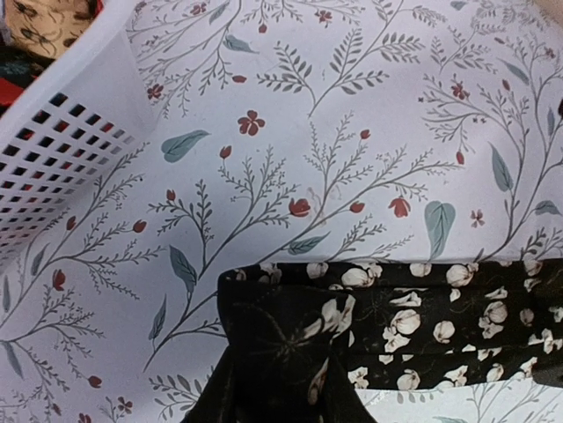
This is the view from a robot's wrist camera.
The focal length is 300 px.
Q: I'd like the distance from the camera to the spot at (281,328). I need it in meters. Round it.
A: approx. 0.07 m
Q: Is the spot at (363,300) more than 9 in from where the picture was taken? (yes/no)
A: no
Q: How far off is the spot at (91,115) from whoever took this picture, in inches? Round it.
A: approx. 5 in
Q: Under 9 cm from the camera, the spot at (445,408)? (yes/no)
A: no
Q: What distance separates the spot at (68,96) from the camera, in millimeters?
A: approx. 93 mm
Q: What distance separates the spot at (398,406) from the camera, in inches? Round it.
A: approx. 5 in
